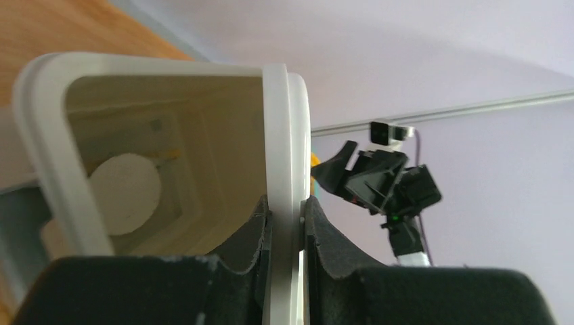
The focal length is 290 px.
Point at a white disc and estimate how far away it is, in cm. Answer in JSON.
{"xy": [124, 179], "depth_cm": 29.8}
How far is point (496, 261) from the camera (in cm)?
90.5
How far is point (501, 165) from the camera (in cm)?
93.6
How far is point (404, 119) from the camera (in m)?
1.053
